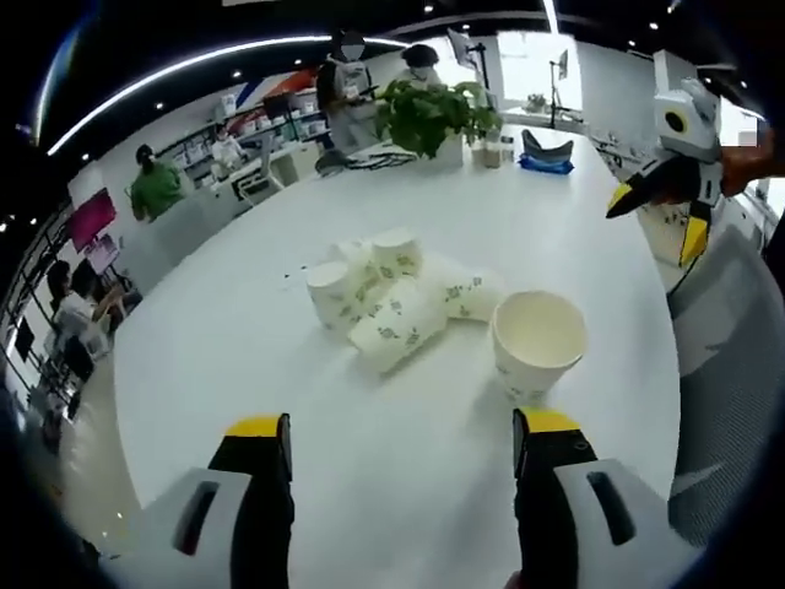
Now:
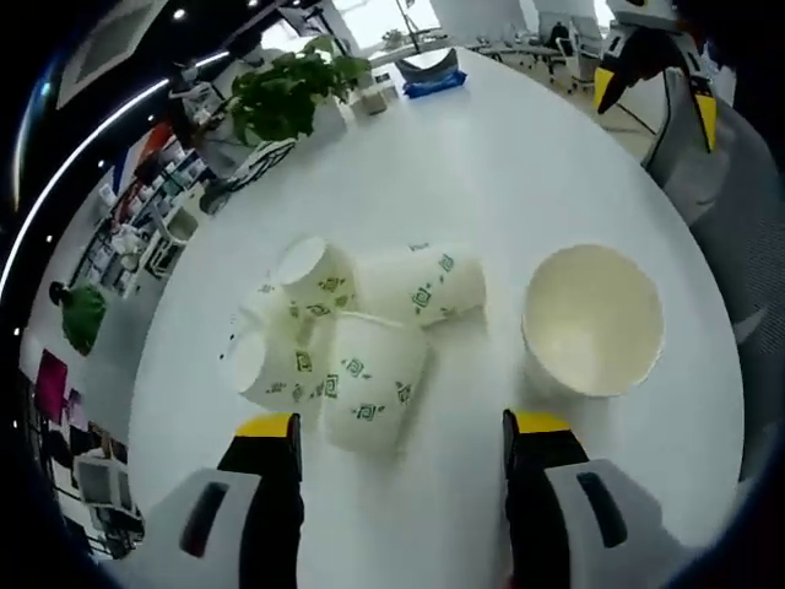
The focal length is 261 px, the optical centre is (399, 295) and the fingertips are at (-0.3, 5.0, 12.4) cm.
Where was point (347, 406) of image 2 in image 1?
[377, 325]
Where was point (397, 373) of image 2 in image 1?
[417, 323]
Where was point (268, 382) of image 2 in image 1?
[333, 291]
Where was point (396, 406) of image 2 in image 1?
[405, 342]
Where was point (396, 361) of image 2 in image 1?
[420, 316]
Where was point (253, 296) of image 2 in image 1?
[345, 244]
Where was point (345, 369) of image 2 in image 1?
[389, 304]
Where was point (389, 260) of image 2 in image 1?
[446, 264]
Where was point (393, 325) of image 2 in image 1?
[428, 298]
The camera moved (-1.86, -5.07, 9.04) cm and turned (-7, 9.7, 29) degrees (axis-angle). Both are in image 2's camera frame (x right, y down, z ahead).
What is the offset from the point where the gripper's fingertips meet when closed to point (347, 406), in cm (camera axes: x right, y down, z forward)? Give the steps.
Same point in image 1: (377, 325)
Lens distortion: too large to triangulate
Depth ≈ 14.3 cm
Right of the camera ≈ -3.1 cm
Down from the camera ≈ 6.6 cm
From the fingertips = (right, down, depth) - fingertips = (-3.1, 6.6, 14.3) - (-0.3, 5.0, 12.4) = (-2.8, 1.6, 1.9) cm
Between the fingers? no
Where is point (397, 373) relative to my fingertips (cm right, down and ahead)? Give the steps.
Same point in image 1: (417, 323)
Lens distortion: small
Without the rotation = (417, 323) rotated by (7, -9.7, -29) degrees = (378, 291)
Shift in y = 291 - 373 = -82 px
Pixels from centre = 291 - 295 = -4 px
Depth = (focal length × move down - pixels from centre × move ahead) / shift = (261 × (-5.07) - (-4) × 9.04) / (-82) = (-1323.27 - (-36.16)) / (-82) = -1287.11 / (-82) = 15.7 cm
Right of the camera = (x - centre x) × depth / focal length = (397 - 399) × 15.7 / 261 = -0.1 cm
Down from the camera = (y - centre y) × depth / focal length = (373 - 295) × 15.7 / 261 = 4.7 cm
From the fingertips = (right, down, depth) - fingertips = (-0.1, 4.7, 15.7) - (-0.3, 5.0, 12.4) = (0.2, -0.3, 3.3) cm
Between the fingers? no
